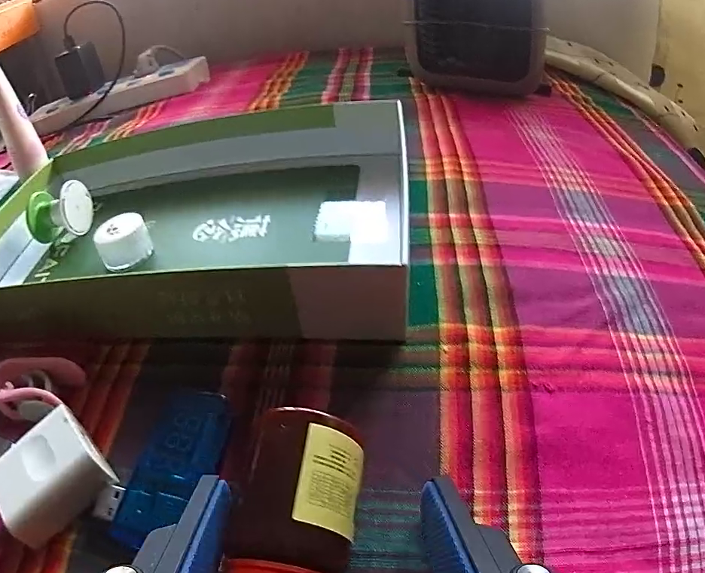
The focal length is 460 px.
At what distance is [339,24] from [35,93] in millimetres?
519

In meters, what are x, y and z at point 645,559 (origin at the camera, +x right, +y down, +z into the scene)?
(0.088, 0.073, 0.097)

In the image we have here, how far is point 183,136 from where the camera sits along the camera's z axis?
0.267m

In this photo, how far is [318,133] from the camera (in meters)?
0.263

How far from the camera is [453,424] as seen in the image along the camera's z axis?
13.8 cm

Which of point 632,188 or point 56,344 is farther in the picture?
point 632,188

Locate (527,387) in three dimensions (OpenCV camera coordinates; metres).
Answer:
(0.060, 0.032, 0.146)

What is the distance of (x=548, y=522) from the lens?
11.1cm

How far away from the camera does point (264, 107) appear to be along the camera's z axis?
1.219 ft

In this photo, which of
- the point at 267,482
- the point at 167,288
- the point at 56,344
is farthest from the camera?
the point at 56,344

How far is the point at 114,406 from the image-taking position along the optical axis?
15.3cm

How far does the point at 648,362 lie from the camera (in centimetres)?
15.0

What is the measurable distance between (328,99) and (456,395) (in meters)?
0.295

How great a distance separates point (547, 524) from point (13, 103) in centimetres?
44.7

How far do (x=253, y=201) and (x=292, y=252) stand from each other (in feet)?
0.183

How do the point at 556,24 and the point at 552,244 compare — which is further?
the point at 556,24

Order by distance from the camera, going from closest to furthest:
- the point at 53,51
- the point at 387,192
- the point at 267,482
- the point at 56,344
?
the point at 267,482, the point at 56,344, the point at 387,192, the point at 53,51

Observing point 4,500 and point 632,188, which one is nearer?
point 4,500

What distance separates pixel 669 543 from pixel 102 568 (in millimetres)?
174

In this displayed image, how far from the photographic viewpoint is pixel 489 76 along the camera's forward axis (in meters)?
0.349

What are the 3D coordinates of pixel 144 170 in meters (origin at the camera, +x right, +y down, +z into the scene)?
(-0.136, -0.082, 0.282)

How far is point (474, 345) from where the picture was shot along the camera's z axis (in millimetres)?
162

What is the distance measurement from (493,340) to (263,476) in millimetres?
99
